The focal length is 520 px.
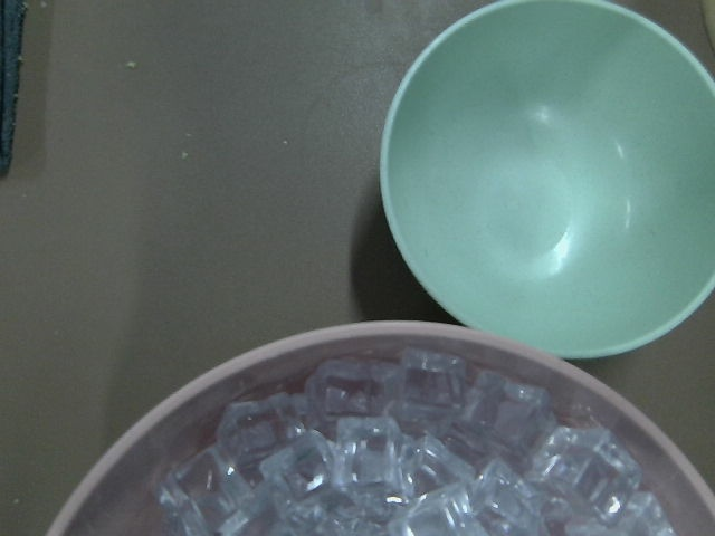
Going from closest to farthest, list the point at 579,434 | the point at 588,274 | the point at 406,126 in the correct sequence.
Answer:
1. the point at 579,434
2. the point at 406,126
3. the point at 588,274

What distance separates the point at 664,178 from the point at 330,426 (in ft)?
0.552

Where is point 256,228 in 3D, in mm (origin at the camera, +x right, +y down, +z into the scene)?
(-47, -17, 237)

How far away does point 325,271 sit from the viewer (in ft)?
0.776

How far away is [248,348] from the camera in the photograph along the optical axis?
0.231m

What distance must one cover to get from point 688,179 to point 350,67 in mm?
154

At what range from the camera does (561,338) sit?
197 millimetres

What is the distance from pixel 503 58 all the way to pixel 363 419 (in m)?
0.157

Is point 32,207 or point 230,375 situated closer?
point 230,375

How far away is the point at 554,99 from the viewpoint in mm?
233

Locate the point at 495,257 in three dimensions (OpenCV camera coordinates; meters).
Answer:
(0.062, -0.004, 0.235)

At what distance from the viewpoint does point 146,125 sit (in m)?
0.239

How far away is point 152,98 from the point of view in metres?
0.240

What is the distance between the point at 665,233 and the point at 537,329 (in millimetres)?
66

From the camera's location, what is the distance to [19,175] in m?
0.233

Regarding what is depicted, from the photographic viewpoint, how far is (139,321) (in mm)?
230

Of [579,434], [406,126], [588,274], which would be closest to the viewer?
[579,434]

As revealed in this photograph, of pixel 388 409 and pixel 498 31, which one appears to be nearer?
pixel 388 409

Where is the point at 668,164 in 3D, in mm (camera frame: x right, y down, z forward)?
(128, -42, 212)

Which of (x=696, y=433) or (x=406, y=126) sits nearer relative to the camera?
(x=406, y=126)

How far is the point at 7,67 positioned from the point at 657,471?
29.7cm

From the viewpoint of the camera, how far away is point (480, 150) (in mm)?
239

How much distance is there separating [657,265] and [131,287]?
0.734 ft
